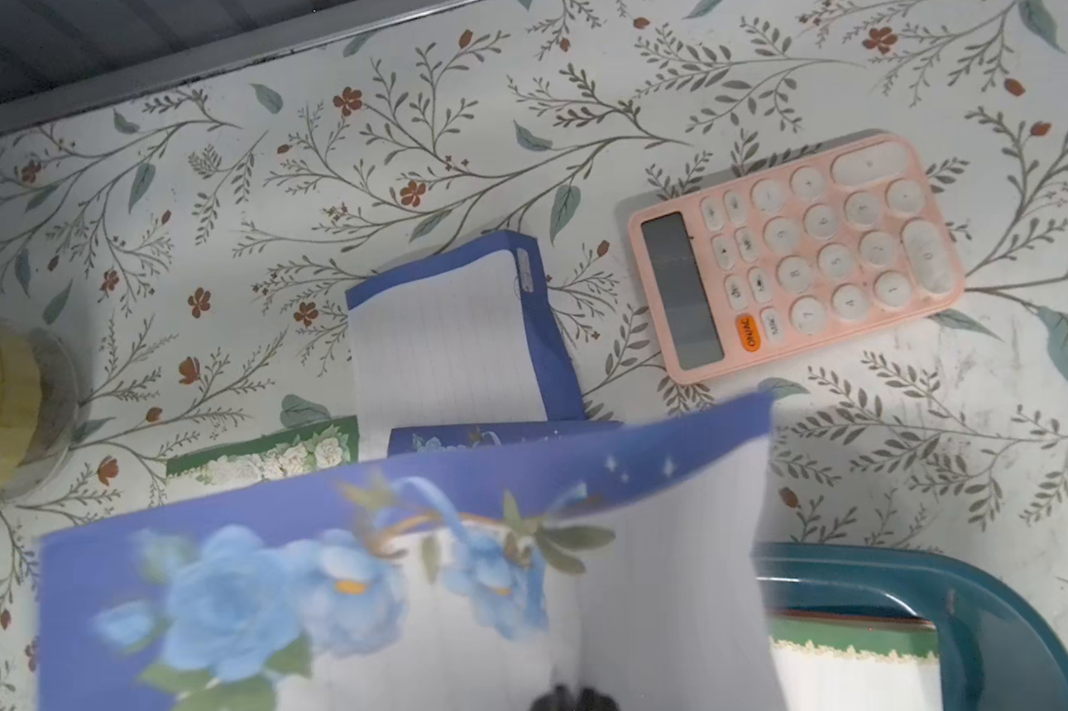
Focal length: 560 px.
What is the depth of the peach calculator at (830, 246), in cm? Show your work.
True size ≈ 14.1 cm
Edges: (648, 302), (940, 213)
Apparent size = √((940 − 648)² + (302 − 213)²) = 305 px
Depth = focal length × true size ÷ apparent size = 560 × 14.1 ÷ 305 = 25.9 cm
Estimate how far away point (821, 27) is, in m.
0.293
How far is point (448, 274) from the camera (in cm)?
29.6
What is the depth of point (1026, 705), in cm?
19.9
